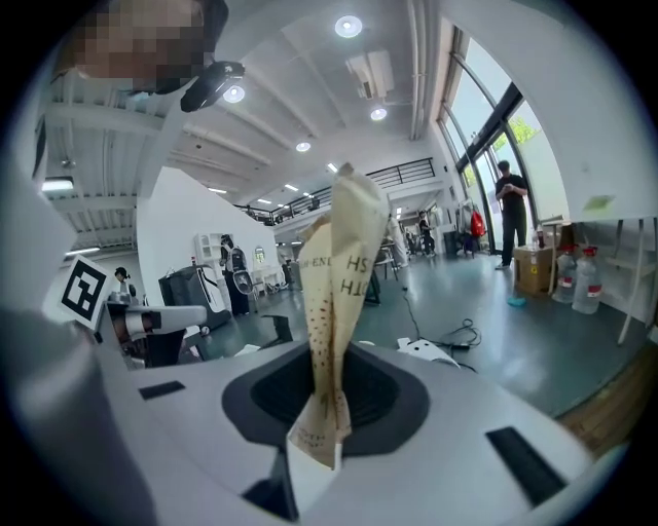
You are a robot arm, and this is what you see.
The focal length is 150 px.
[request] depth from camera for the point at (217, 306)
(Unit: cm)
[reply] 221.0 cm
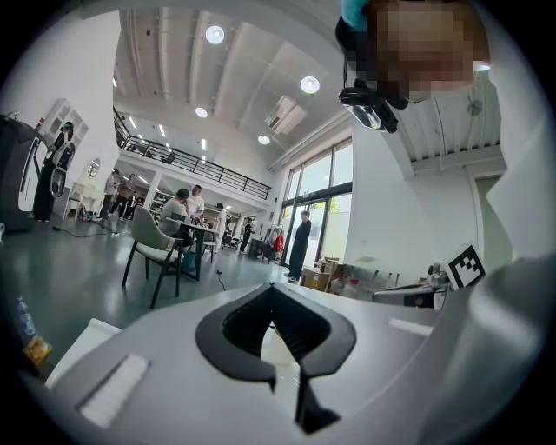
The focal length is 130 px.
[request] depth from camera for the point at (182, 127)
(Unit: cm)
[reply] 486.8 cm
